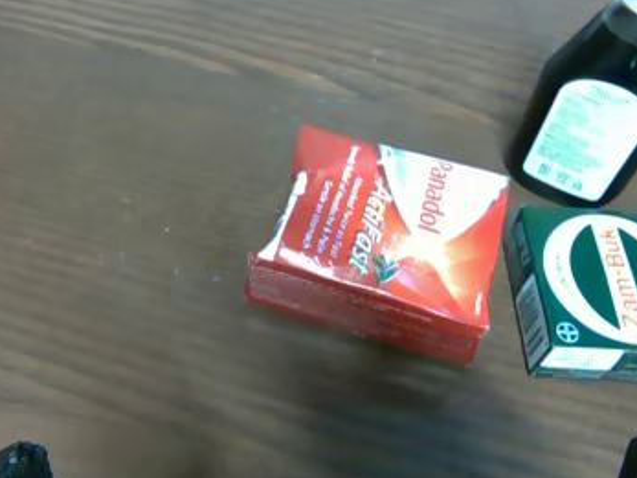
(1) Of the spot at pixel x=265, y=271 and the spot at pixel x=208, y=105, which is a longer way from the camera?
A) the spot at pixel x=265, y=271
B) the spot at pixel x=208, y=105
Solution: B
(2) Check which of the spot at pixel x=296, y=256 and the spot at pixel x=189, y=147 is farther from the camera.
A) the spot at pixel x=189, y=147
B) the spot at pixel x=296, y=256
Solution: A
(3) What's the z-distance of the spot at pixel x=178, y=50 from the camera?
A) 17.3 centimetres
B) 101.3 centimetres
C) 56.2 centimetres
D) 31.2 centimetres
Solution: D
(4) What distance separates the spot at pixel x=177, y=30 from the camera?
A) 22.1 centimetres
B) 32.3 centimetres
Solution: B
